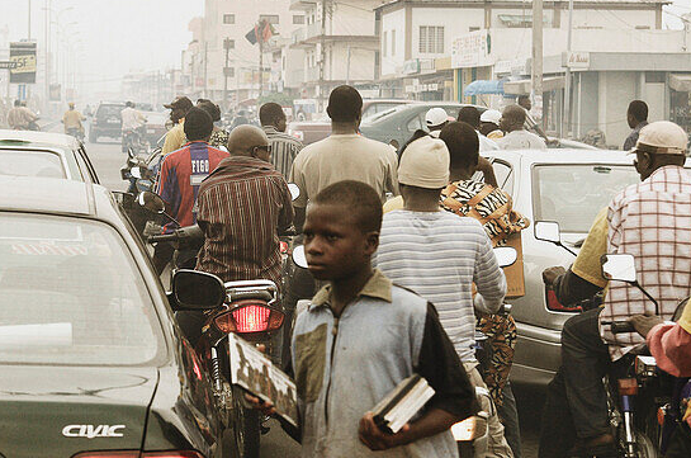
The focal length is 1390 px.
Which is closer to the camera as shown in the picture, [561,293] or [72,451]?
[72,451]

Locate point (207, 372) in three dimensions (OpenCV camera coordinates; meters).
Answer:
(-0.68, 0.71, 6.91)

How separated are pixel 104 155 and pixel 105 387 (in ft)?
150

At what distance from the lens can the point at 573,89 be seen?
4982 centimetres

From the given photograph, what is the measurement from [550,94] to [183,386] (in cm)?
5079

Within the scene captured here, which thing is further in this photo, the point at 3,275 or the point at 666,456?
the point at 666,456

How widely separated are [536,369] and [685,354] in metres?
3.76

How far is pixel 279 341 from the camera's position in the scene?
700 cm

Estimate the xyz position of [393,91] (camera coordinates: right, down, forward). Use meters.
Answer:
(2.75, -7.80, 79.32)

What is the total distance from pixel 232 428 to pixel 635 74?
43688mm

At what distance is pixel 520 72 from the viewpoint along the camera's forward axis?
4938 cm

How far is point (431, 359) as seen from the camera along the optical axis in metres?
3.45

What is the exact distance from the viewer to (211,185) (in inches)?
284

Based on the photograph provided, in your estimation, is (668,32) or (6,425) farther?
(668,32)

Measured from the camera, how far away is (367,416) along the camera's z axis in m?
3.32

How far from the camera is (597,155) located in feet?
27.9

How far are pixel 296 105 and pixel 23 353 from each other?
54951 millimetres

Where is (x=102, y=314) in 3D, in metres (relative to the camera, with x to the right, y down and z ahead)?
(-0.61, 0.21, 3.48)

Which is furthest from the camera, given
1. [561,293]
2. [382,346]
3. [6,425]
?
[561,293]

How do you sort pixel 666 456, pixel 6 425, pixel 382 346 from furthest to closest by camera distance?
pixel 666 456 > pixel 382 346 > pixel 6 425

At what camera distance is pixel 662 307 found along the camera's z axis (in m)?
5.51

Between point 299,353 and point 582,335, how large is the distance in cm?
284

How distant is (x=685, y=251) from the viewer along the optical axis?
5.51 meters
